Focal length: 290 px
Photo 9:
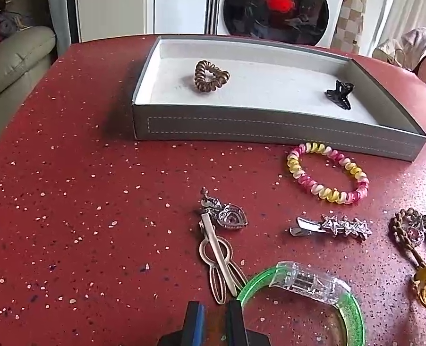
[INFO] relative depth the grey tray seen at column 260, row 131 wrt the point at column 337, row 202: 34 mm
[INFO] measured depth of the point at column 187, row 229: 180 mm
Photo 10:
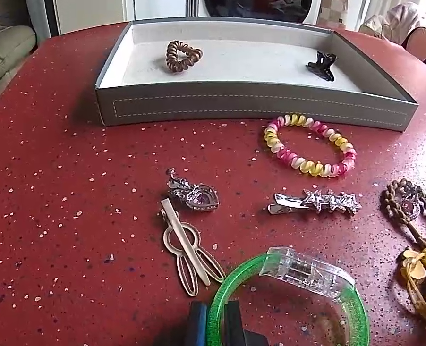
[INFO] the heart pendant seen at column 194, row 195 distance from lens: 169 mm
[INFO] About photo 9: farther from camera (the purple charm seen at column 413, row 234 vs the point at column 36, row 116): the point at column 36, row 116
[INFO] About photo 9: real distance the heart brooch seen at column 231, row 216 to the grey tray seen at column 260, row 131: 91 mm
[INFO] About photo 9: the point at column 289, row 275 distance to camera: 147 mm
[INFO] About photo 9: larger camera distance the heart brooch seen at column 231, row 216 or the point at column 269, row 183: the point at column 269, row 183
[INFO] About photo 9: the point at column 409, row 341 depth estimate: 127 mm
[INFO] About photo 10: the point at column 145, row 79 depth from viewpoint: 279 mm
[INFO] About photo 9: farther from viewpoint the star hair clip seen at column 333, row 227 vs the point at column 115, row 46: the point at column 115, row 46
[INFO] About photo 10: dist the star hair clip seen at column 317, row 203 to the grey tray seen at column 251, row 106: 99 mm
